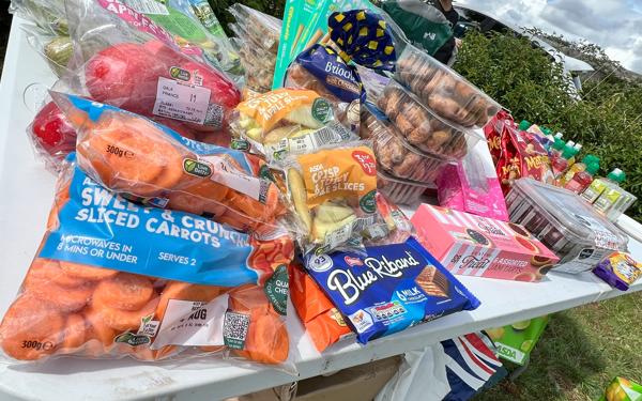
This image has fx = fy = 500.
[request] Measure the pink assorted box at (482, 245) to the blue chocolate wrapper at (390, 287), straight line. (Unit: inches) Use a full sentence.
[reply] The segment joining the pink assorted box at (482, 245) and the blue chocolate wrapper at (390, 287) has a length of 5.6 in.
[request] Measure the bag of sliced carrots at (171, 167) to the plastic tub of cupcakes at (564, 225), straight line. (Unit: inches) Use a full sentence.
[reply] The segment joining the bag of sliced carrots at (171, 167) and the plastic tub of cupcakes at (564, 225) has a length of 18.0 in.
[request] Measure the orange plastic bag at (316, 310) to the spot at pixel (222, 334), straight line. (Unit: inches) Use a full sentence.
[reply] The segment joining the orange plastic bag at (316, 310) and the spot at pixel (222, 334) has a length of 3.1 in.
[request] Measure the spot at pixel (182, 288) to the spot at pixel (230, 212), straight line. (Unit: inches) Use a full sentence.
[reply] The segment joining the spot at pixel (182, 288) and the spot at pixel (230, 212) has a length of 2.7 in.
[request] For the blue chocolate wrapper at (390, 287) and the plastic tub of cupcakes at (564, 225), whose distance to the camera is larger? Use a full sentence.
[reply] Checking the blue chocolate wrapper at (390, 287) against the plastic tub of cupcakes at (564, 225), the farther from the camera turns out to be the plastic tub of cupcakes.
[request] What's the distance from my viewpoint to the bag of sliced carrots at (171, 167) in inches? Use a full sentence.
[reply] The bag of sliced carrots at (171, 167) appears at a camera distance of 13.0 in.
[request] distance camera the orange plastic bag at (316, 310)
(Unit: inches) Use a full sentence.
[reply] The estimated depth of the orange plastic bag at (316, 310) from the camera is 14.9 in.
